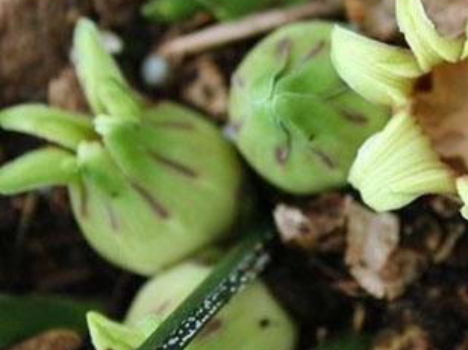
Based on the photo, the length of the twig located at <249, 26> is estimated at 18 mm.
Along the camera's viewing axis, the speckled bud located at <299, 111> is 139 mm out.
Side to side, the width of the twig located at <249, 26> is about 2 mm.
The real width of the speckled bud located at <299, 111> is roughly 14 mm.
